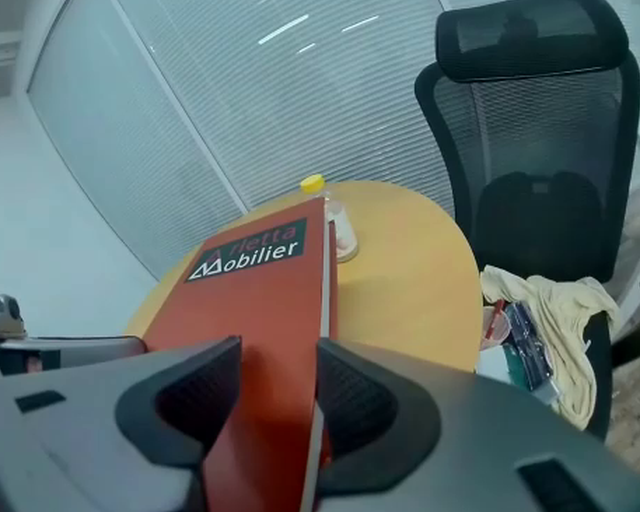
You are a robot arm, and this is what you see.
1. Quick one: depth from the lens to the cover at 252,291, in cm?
13.5cm
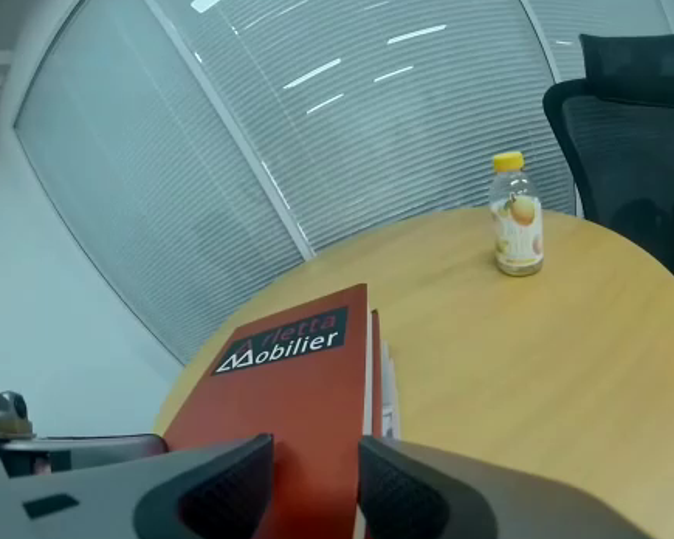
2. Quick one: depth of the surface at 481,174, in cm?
73.5cm
